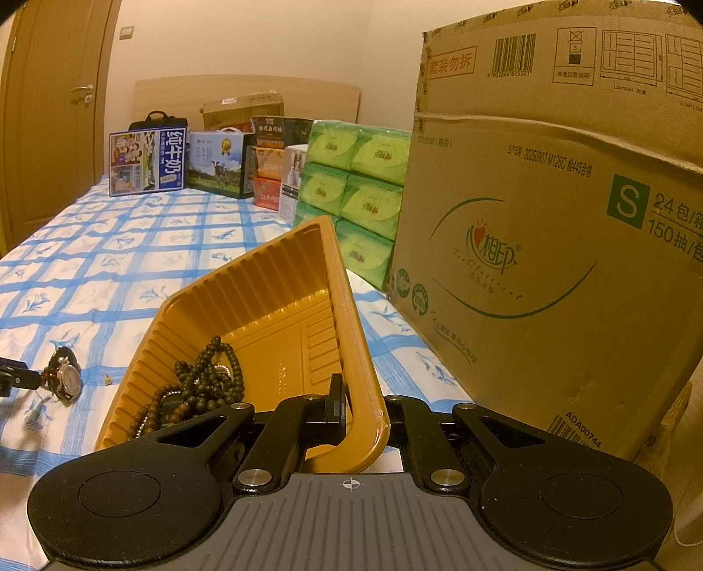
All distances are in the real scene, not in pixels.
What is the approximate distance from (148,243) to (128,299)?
216 mm

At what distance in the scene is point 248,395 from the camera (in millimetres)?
232

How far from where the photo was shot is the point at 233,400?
8.68 inches

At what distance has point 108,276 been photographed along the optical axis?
423 mm

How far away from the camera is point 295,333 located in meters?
0.28

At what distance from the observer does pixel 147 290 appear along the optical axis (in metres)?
0.41

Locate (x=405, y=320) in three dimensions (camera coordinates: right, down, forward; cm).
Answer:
(7.2, 2.4, 43.8)

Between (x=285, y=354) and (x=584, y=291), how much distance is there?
0.758 feet

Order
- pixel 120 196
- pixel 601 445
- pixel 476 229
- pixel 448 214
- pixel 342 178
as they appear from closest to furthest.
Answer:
pixel 601 445 → pixel 476 229 → pixel 448 214 → pixel 342 178 → pixel 120 196

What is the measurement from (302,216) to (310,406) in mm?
569

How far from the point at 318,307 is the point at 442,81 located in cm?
29.0

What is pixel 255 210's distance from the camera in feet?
2.64

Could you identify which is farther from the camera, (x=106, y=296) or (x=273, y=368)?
(x=106, y=296)

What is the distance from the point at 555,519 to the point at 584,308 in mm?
202

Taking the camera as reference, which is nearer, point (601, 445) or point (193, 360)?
point (601, 445)

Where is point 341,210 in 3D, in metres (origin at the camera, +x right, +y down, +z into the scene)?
(-0.019, -0.158, 0.547)

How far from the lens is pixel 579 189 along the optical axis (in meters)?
0.18

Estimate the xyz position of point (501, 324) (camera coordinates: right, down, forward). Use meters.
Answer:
(0.133, 0.019, 0.273)

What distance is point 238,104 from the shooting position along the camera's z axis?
1.34 meters

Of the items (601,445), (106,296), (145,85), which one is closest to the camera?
(601,445)

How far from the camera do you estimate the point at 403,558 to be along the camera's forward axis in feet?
0.12

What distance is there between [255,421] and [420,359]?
0.29 metres

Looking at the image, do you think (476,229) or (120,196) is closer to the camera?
(476,229)
